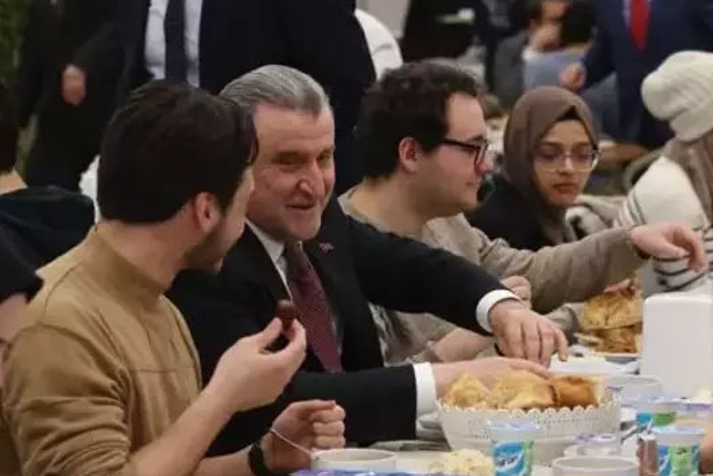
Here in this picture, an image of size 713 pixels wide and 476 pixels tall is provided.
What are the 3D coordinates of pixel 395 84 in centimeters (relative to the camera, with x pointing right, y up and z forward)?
(9, 36, 737)

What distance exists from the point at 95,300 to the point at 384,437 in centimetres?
83

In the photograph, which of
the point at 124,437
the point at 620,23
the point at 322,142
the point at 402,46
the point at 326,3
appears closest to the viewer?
the point at 124,437

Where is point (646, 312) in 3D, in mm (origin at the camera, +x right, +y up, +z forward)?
(589, -151, 6330)

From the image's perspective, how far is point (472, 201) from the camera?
24.3ft

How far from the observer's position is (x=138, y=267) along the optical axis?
16.5ft

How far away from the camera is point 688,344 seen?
6268 millimetres

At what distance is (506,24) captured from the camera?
20046 mm

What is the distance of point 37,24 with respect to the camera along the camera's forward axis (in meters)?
12.3

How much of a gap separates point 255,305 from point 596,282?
90.1 inches

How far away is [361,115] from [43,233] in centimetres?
99

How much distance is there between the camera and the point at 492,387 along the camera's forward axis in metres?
5.40

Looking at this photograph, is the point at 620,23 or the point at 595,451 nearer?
the point at 595,451

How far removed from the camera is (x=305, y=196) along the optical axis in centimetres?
581

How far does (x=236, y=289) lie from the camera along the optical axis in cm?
561

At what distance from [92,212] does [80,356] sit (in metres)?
2.14

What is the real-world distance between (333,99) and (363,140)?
2.82 feet

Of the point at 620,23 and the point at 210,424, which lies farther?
the point at 620,23

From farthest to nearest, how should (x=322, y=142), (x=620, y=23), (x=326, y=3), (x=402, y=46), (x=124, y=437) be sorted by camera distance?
1. (x=402, y=46)
2. (x=620, y=23)
3. (x=326, y=3)
4. (x=322, y=142)
5. (x=124, y=437)

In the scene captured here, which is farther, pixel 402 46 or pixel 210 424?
pixel 402 46

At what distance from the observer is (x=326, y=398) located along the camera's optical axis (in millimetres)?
5514

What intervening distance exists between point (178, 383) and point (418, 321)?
6.88 ft

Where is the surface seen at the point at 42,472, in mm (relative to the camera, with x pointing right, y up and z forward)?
(-477, -356, 4737)
